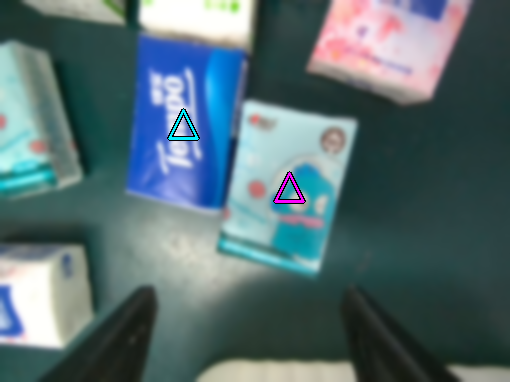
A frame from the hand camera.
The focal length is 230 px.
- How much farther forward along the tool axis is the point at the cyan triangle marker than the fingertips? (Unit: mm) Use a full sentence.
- Looking down the gripper's axis, the fingertips are behind the point at the cyan triangle marker by 45mm.
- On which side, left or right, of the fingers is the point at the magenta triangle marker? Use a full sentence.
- Relative to the gripper, the point at the magenta triangle marker is on the right.
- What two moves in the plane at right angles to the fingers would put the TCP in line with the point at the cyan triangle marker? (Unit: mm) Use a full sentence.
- The sideways and vertical offset from the gripper's axis to the point at the cyan triangle marker is 31mm to the left and 59mm up.
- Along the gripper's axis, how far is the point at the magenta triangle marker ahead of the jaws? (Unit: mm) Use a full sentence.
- Depth-wise, along the approach, the point at the magenta triangle marker lies in front of the fingers by 31mm.
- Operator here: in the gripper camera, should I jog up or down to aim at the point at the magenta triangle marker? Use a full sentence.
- Pointing the TCP at the point at the magenta triangle marker means moving it in the image up.
